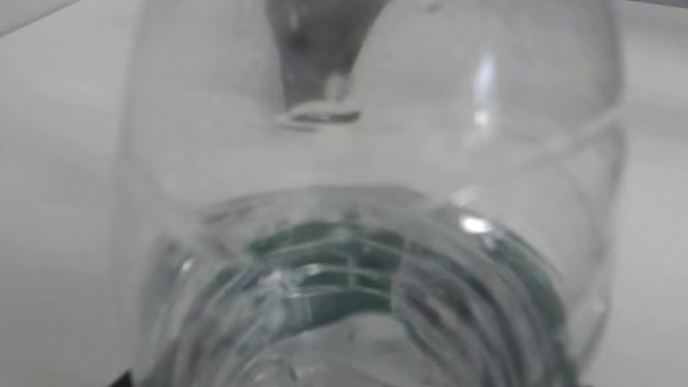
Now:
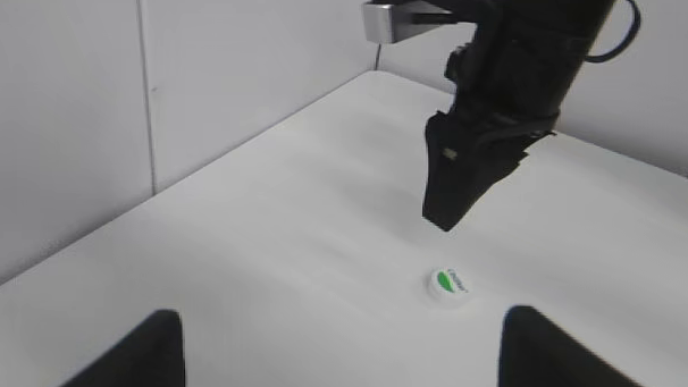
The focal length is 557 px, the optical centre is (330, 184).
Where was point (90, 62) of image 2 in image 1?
out of view
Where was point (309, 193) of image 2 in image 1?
[132, 51]
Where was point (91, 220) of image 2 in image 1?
out of view
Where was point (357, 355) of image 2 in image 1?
[212, 183]
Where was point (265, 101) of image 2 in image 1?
out of view
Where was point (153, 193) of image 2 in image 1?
out of view
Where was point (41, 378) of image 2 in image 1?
out of view
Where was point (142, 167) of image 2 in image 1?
out of view
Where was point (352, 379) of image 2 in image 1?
[208, 206]
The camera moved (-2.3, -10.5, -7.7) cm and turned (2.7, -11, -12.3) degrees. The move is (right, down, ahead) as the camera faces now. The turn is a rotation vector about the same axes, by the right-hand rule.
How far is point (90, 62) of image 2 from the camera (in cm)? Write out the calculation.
Match in image 1: out of view, so can't triangulate
Depth by eye ≈ 37.0 cm
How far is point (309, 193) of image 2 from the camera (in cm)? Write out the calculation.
Match in image 1: (132, 51)
Lens distortion: small
Corrected for the turn = (132, 51) rotated by (-2.7, 11, 12.3) degrees = (275, 58)
Parallax in y = 58 − 193 = -135 px
Pixels from centre = 58 − 184 = -126 px
Depth = (focal length × move down − pixels from centre × move ahead) / parallax = (557 × (-10.5) − (-126) × (-7.7)) / (-135) = (-5848.5 − 970.2) / (-135) = -6818.7 / (-135) = 50.5 cm
